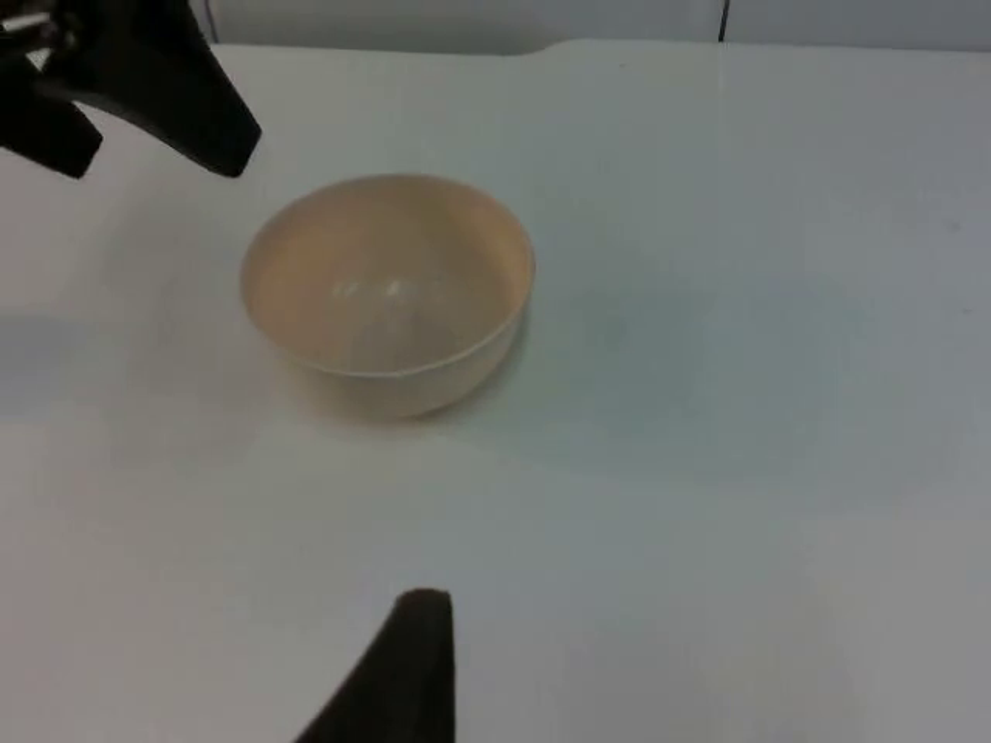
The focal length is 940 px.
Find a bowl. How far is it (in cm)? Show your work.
Pixel: (390, 282)
Endpoints: (307, 195), (489, 374)
Size in the image = √((489 - 307)² + (374 - 195)²) = 255 px
Physical size ≈ 13.8 cm
Distance from the camera = focal length · physical size / size in the image = 940 · 13.8 / 255 = 50.9 cm
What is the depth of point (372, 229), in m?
0.522
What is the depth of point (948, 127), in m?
0.650
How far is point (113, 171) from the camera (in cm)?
63.3
